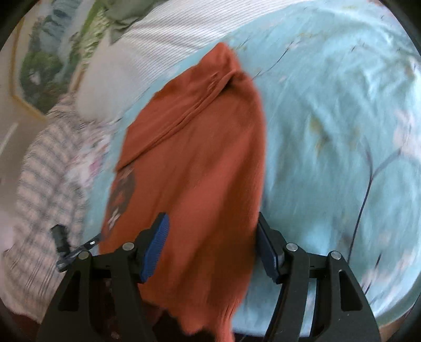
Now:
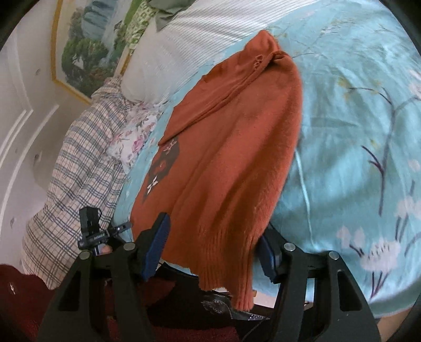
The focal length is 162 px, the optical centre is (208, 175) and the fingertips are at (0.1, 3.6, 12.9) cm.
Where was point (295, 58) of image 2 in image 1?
[256, 78]
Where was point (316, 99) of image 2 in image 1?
[283, 143]
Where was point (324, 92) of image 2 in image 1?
[292, 135]
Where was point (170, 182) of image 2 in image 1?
[133, 214]
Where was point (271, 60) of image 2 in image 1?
[229, 82]
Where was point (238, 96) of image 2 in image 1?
[193, 123]
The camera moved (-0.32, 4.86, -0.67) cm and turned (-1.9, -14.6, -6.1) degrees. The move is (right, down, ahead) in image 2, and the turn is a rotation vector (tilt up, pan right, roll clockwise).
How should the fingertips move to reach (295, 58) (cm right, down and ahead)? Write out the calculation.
Match in image 1: (256, 78)
Lens distortion: too large to triangulate
Depth ≈ 17.6 cm
Right of the camera ≈ 13.6 cm
Down from the camera ≈ -18.3 cm
Offset = (right, down, depth) - fingertips = (13.6, -18.3, 17.6) - (0.1, 3.6, 12.9) = (13.5, -21.9, 4.7) cm
Between the fingers? no
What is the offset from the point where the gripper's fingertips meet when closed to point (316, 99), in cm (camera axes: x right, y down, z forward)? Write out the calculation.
Match in image 1: (283, 143)
Lens distortion: too large to triangulate
Depth ≈ 11.6 cm
Right of the camera ≈ 10.3 cm
Down from the camera ≈ -7.2 cm
Offset = (right, down, depth) - fingertips = (10.3, -7.2, 11.6) - (0.1, 3.6, 12.9) = (10.2, -10.8, -1.3) cm
Between the fingers? no
